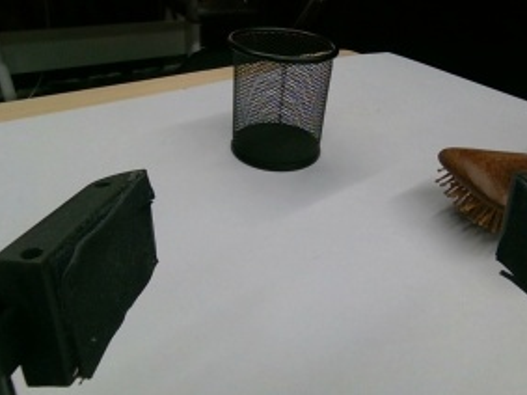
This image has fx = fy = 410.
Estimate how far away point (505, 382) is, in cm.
20.7
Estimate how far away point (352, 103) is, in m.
0.500
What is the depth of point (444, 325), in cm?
23.4
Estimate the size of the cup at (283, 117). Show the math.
True span ≈ 12.7 cm
Opposite edges: (283, 28), (283, 170)
Span in the image = 170 - 28 = 142 px
